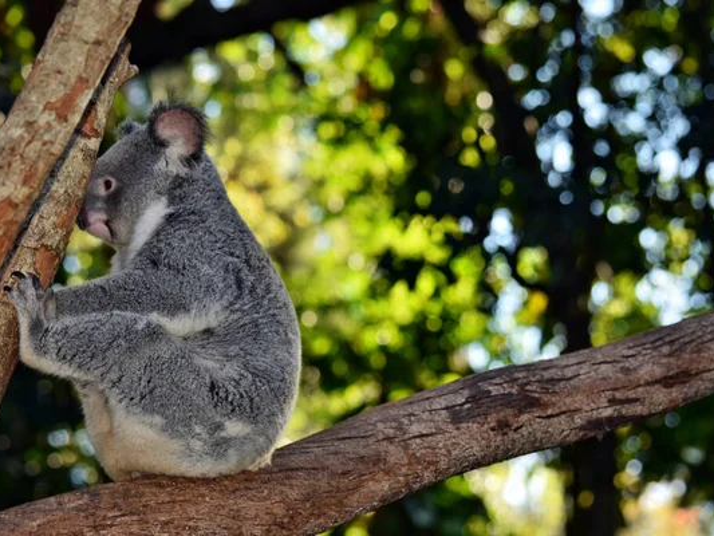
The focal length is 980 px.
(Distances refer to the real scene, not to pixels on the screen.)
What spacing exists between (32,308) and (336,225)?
7791 millimetres

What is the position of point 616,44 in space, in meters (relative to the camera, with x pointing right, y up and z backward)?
(1.95, 1.67, -7.32)

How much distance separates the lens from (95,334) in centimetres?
293

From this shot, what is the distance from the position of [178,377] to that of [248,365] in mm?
305

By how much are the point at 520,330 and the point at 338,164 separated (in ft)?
6.85

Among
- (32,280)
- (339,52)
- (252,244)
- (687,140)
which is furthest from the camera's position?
(339,52)

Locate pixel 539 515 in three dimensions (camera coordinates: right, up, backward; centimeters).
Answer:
(336, -456, -1805)

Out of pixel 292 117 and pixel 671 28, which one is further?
pixel 292 117

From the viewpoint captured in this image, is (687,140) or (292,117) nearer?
(687,140)

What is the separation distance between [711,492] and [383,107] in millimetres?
3521

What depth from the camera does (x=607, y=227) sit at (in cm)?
626

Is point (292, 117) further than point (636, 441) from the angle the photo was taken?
Yes

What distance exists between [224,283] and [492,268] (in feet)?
11.2

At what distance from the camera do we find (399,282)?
6.25m

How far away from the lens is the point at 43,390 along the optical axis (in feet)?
21.9

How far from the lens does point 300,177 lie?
1222cm

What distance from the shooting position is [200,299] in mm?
3259

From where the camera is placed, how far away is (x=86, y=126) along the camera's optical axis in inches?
122

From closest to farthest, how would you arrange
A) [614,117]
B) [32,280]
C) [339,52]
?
[32,280] < [614,117] < [339,52]

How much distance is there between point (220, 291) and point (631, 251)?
3734mm

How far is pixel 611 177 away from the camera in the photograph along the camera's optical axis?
567 cm

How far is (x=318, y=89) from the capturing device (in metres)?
8.85

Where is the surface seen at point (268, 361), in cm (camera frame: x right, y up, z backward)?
(-30, -32, -331)
